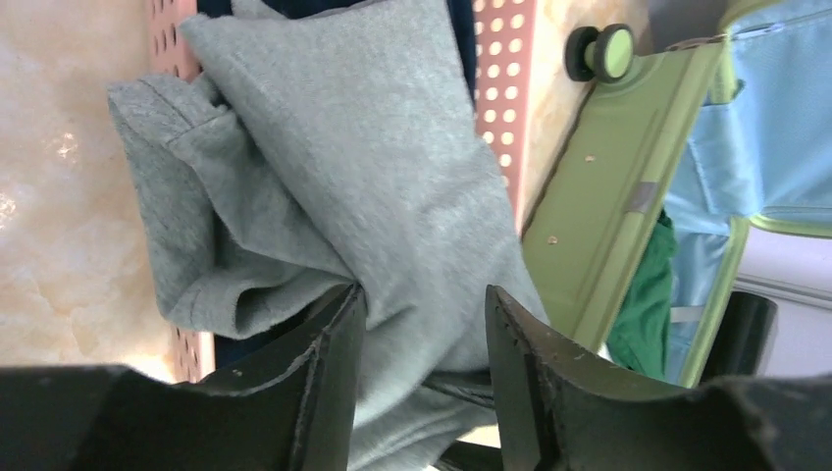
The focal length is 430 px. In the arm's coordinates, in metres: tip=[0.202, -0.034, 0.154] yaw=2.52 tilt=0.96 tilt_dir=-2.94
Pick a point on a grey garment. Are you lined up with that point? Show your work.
Grey garment: pixel (319, 191)
Spot straight below the gripper: (363, 269)
Gap right in the image ≈ -0.011 m
Gap up in the image ≈ 0.031 m
Image right, in the arm's axes = (cos(yaw), sin(yaw)) = (cos(2.52), sin(2.52)) = (-0.813, 0.582)
Image up, in the arm's axes = (-sin(yaw), cos(yaw)) = (-0.582, -0.813)
Move = gap right × image right + gap up × image up = -0.011 × (-0.813, 0.582) + 0.031 × (-0.582, -0.813) = (-0.009, -0.032) m
New position = tip + move = (0.202, -0.034) + (-0.009, -0.032) = (0.193, -0.066) m
Distance to move = √((-0.009)² + (-0.032)²) = 0.033 m
Lined up (within 0.02 m)? 0.033 ≥ 0.02, so no
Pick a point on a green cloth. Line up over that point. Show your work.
Green cloth: pixel (637, 340)
Spot straight below the gripper: (363, 269)
Gap right in the image ≈ 0.335 m
Gap up in the image ≈ -0.148 m
Image right, in the arm's axes = (cos(yaw), sin(yaw)) = (cos(2.52), sin(2.52)) = (-0.813, 0.582)
Image up, in the arm's axes = (-sin(yaw), cos(yaw)) = (-0.582, -0.813)
Move = gap right × image right + gap up × image up = 0.335 × (-0.813, 0.582) + (-0.148) × (-0.582, -0.813) = (-0.186, 0.315) m
New position = tip + move = (0.202, -0.034) + (-0.186, 0.315) = (0.016, 0.281) m
Distance to move = √((-0.186)² + 0.315²) = 0.366 m
Lined up to begin with (within 0.02 m)? 0.366 ≥ 0.02, so no
